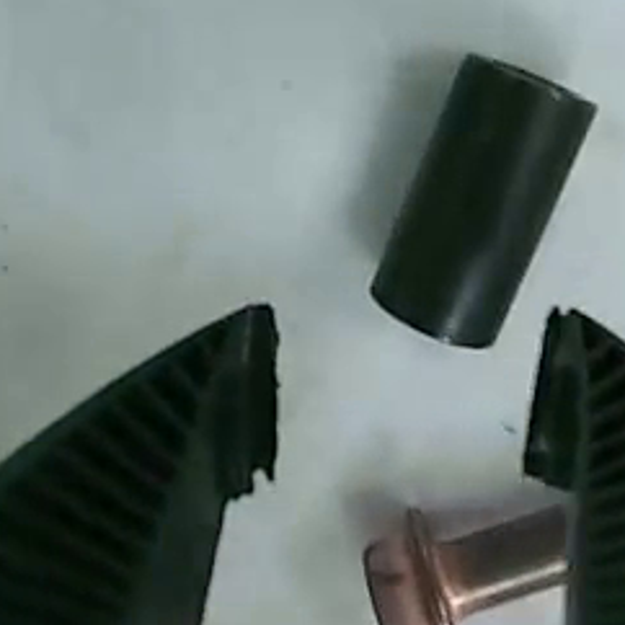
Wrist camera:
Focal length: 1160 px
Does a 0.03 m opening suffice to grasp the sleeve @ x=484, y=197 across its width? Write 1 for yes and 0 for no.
1
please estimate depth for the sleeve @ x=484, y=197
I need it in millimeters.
I'd estimate 145 mm.
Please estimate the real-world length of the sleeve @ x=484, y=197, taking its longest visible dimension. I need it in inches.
My estimate is 1.4 in.
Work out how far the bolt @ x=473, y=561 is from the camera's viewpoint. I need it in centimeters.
Approximately 15.6 cm.
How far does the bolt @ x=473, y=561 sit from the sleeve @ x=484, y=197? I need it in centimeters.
5.0 cm or so.
